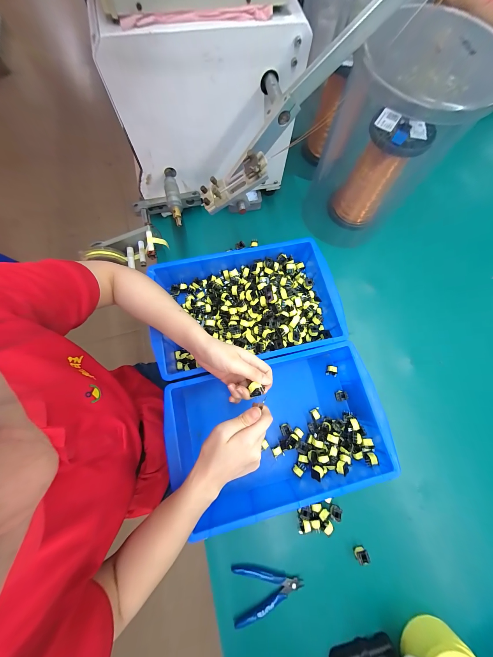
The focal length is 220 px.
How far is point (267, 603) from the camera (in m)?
0.37
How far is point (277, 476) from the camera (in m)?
0.36
